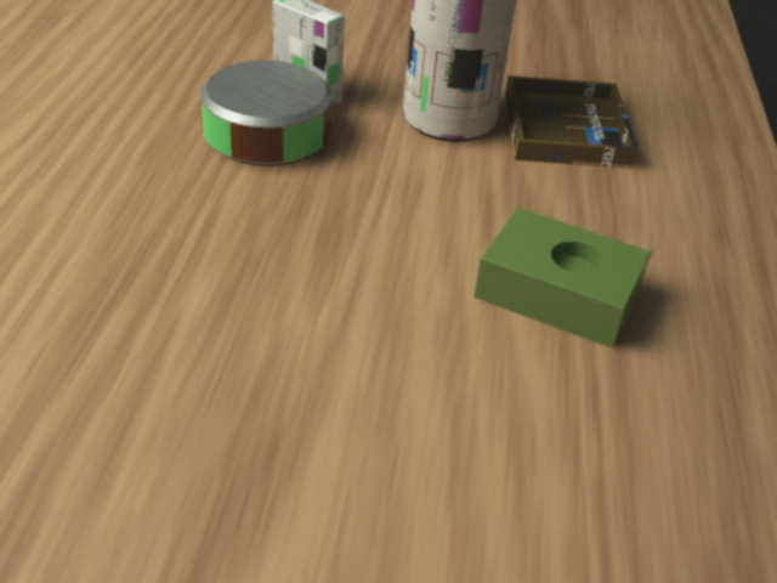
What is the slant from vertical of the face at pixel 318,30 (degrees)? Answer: about 0 degrees
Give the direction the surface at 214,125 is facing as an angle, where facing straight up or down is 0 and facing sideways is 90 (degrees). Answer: about 90 degrees
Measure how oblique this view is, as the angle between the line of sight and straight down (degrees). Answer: about 50 degrees
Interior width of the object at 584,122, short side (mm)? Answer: about 72 mm
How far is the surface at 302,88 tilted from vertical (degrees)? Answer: about 90 degrees
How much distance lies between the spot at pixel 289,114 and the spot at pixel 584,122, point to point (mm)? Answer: about 217 mm
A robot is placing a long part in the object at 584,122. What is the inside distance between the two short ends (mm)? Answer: about 85 mm
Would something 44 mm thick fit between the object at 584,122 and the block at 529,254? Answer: yes
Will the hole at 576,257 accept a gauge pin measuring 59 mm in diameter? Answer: no
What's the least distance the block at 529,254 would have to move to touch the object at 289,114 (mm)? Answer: about 145 mm
